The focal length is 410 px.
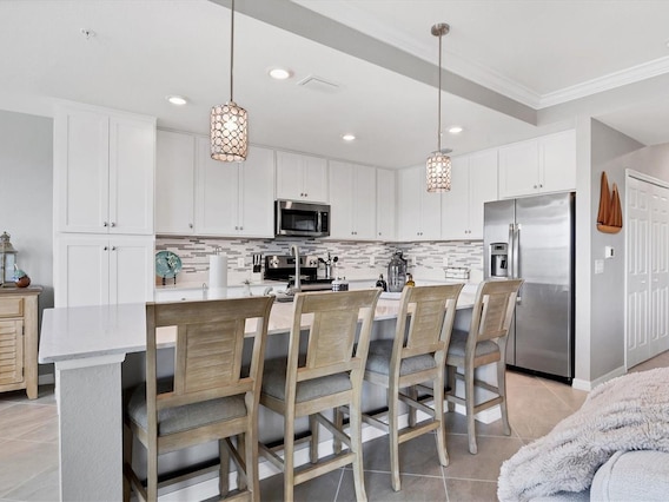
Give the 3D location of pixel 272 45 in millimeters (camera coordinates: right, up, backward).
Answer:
(-343, 1141, -2289)

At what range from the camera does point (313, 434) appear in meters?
2.16

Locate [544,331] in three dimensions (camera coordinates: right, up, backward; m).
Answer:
(1.93, -0.74, -3.76)

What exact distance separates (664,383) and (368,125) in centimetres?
309

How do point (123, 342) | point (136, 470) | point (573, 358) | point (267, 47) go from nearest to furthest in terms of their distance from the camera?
point (123, 342)
point (136, 470)
point (267, 47)
point (573, 358)

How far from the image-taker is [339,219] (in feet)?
16.3

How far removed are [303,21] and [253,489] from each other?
2.24 m

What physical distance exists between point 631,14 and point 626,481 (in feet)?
9.16

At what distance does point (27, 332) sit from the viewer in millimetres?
3243

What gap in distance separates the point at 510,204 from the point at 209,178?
2.97 m

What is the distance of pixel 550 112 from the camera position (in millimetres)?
3640

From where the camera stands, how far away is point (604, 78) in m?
3.25

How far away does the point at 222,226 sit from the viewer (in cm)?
410

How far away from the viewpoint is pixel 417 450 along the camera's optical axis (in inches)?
95.4

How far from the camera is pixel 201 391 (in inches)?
55.7

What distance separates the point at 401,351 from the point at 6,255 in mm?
3390

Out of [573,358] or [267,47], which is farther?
[573,358]

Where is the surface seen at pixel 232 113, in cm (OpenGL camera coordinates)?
(-44, 59, -177)

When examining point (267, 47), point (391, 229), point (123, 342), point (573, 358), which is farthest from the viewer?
point (391, 229)

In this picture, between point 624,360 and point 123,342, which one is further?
point 624,360

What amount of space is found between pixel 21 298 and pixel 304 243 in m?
2.76

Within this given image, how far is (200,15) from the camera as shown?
201 centimetres

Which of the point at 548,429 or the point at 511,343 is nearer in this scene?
the point at 548,429
